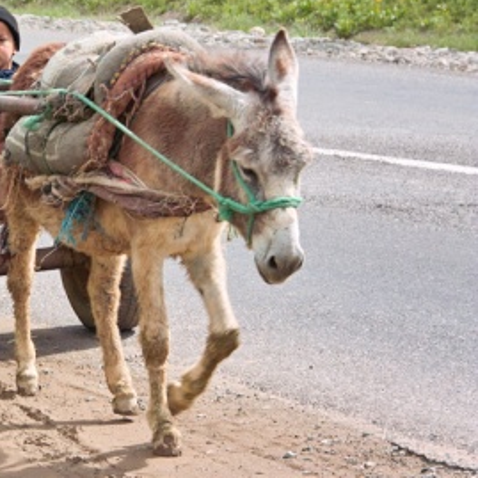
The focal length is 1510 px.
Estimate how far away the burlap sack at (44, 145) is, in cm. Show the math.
Opposite edges: (3, 144), (87, 148)
Actual size ≈ 36.0 cm
Size in pixels = √((87 − 3)² + (148 − 144)²) = 84 px
Depth = focal length × actual size ÷ size in pixels = 1510 × 36.0 ÷ 84 = 647.1 cm
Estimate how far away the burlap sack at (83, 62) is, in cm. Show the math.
Opposite edges: (40, 87), (131, 34)
Actual size ≈ 46.4 cm
Size in pixels = √((131 − 40)² + (87 − 34)²) = 105 px
Depth = focal length × actual size ÷ size in pixels = 1510 × 46.4 ÷ 105 = 667.3 cm
